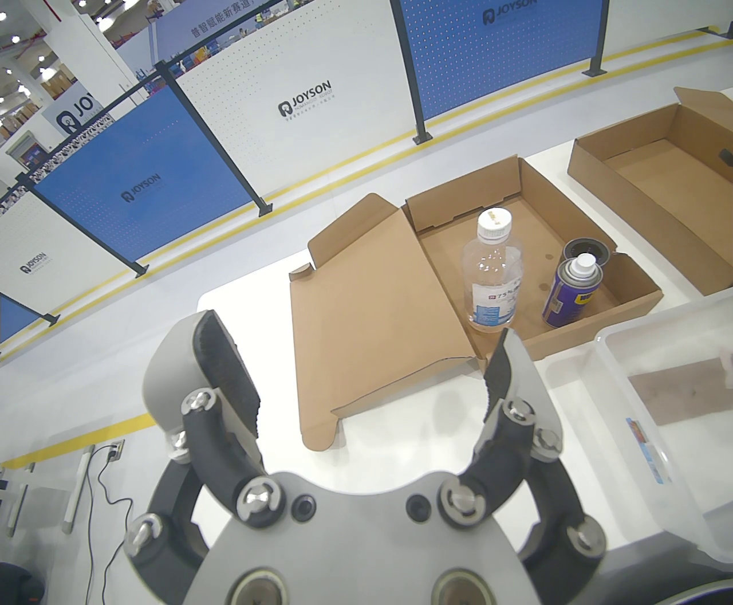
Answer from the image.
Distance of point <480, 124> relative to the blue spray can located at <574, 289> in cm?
Approximately 233 cm.
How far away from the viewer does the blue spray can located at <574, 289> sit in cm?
Looks like 29 cm.
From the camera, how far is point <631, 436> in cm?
Looks like 23 cm.
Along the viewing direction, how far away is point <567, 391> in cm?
It's 32 cm away.
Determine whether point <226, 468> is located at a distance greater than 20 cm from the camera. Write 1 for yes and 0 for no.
0
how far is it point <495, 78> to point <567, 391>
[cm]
They're about 262 cm apart.
